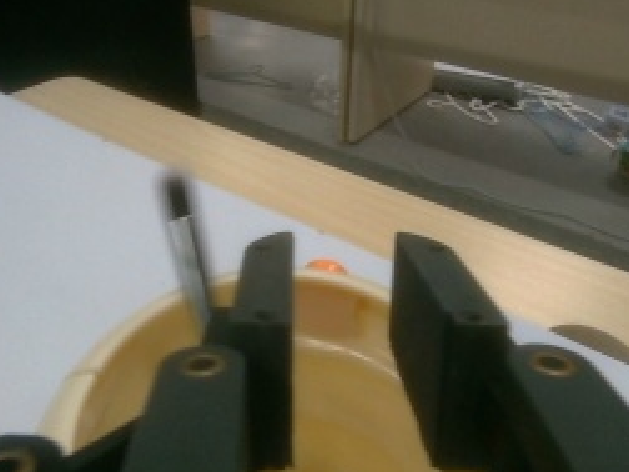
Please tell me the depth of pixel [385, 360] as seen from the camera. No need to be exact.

0.15 metres.

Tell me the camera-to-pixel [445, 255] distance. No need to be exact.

0.09 metres.

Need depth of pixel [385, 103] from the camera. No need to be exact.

1.73 metres.

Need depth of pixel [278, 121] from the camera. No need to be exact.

1.81 metres.

